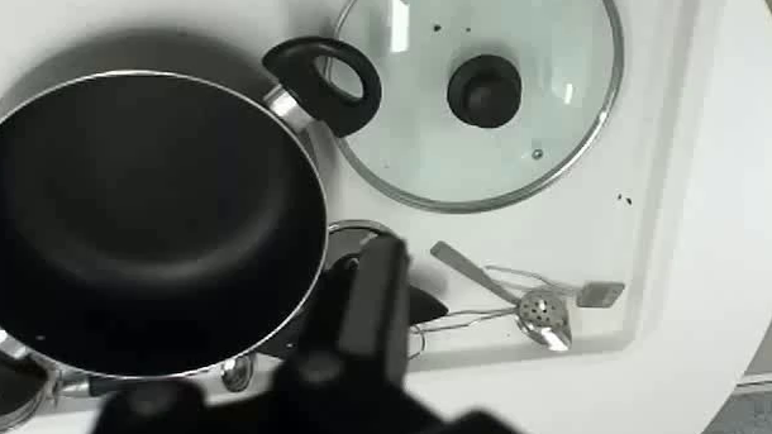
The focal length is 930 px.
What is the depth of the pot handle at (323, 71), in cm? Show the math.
Real size ≈ 7.5 cm
Edges: (291, 39), (371, 120)
Size in pixels = √((371 - 291)² + (120 - 39)²) = 114 px
Depth = focal length × real size / size in pixels = 930 × 7.5 / 114 = 61.2 cm
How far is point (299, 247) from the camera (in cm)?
74.9
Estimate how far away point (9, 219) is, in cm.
69.3
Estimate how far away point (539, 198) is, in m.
0.825
